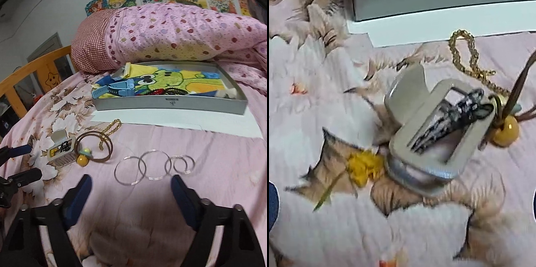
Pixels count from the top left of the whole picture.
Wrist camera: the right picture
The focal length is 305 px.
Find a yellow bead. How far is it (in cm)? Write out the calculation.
Position in the image: (506, 131)
Edges: (497, 146), (517, 121)
Span in pixels = √((517 − 497)² + (146 − 121)²) = 32 px
Actual span ≈ 1.9 cm
Distance = focal length × actual span ÷ span in pixels = 305 × 1.9 ÷ 32 = 18.1 cm
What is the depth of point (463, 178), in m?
0.158
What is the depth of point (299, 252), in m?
0.121
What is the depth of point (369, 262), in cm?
12.1
